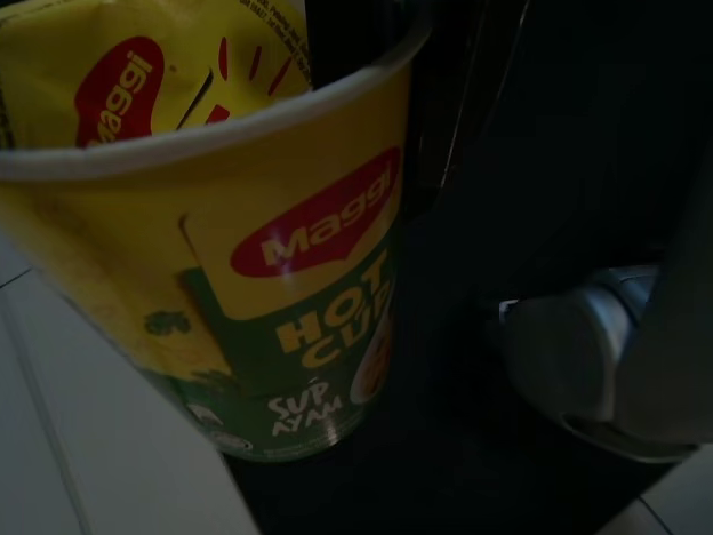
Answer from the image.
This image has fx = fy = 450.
Prompt: Say how much deeper the point at (664, 511) sits than the point at (605, 404).
A) 15.5 centimetres
B) 23.6 centimetres
Response: A) 15.5 centimetres

Prompt: Say how much deeper the point at (479, 446) sits than the point at (591, 342).
A) 17.5 centimetres
B) 10.5 centimetres
Response: A) 17.5 centimetres

Prompt: Say how much deeper the point at (659, 503) sits than the point at (617, 381).
A) 30.0 centimetres
B) 9.2 centimetres
C) 5.1 centimetres
D) 16.6 centimetres
Response: D) 16.6 centimetres

Prompt: If I'm looking through this camera, how far away is the point at (593, 338)?
A) 13.4 centimetres
B) 25.6 centimetres
Response: B) 25.6 centimetres

